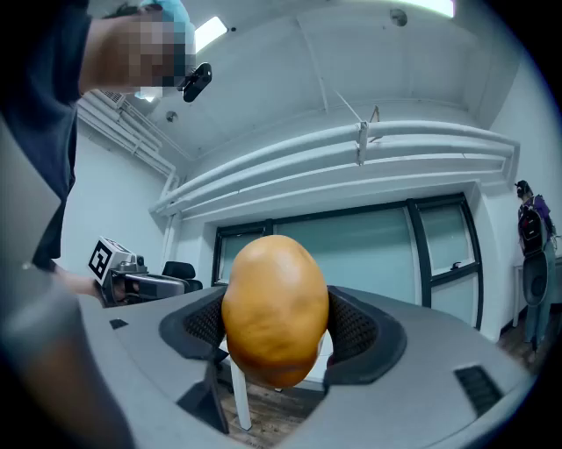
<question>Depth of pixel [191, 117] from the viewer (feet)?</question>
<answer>5.0 ft</answer>
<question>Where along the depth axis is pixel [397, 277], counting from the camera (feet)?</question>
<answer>3.4 ft</answer>
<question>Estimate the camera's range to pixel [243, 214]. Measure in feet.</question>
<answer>5.2 ft</answer>
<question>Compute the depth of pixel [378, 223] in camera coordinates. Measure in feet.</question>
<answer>4.2 ft</answer>
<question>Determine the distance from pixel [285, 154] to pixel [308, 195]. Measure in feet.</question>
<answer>1.7 ft</answer>
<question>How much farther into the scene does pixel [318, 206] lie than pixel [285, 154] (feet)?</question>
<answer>1.4 ft</answer>
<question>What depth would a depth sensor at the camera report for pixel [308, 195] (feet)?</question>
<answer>4.4 ft</answer>
